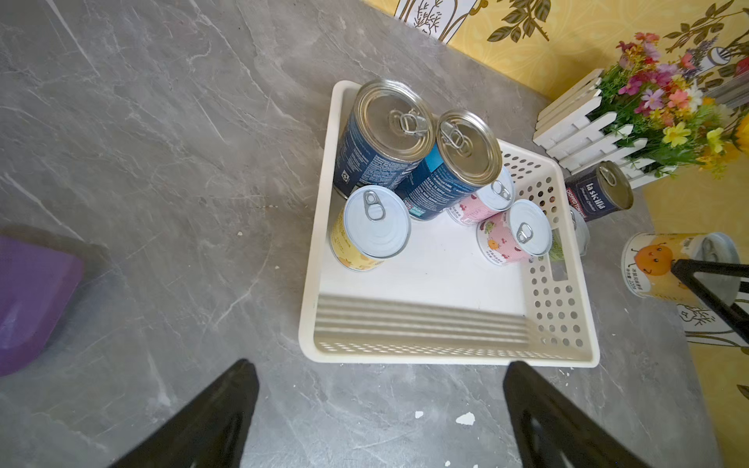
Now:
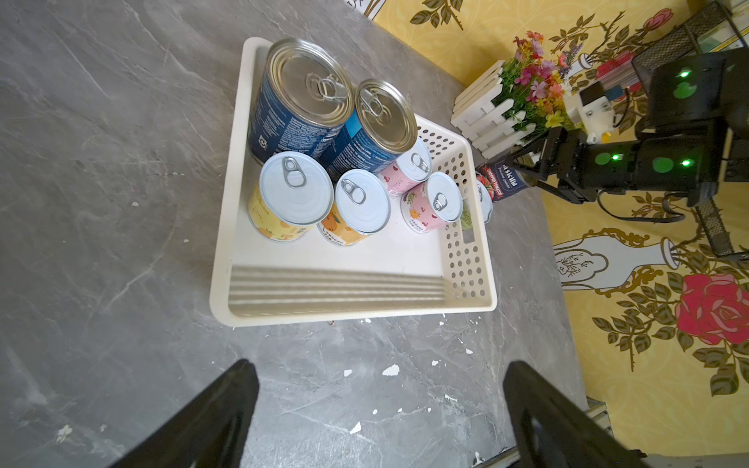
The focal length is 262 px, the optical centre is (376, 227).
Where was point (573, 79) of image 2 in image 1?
[700, 79]
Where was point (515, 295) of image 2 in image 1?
[619, 344]
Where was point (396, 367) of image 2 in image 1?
[471, 416]
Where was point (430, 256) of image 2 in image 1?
[510, 291]
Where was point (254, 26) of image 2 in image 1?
[338, 66]
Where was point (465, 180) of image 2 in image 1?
[554, 208]
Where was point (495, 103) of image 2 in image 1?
[591, 118]
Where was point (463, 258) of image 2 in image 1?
[552, 298]
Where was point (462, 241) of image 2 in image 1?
[550, 278]
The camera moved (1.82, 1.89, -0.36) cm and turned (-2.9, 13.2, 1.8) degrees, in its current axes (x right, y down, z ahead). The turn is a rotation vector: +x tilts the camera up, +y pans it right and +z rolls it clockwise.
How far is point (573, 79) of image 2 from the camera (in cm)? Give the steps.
In image 1: (700, 79)
Lens distortion: small, but non-square pixels can throw off triangulation
Depth: about 69.8 cm
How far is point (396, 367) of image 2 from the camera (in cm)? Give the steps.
In image 1: (471, 416)
Lens distortion: small, but non-square pixels can throw off triangulation
Depth: about 34.2 cm
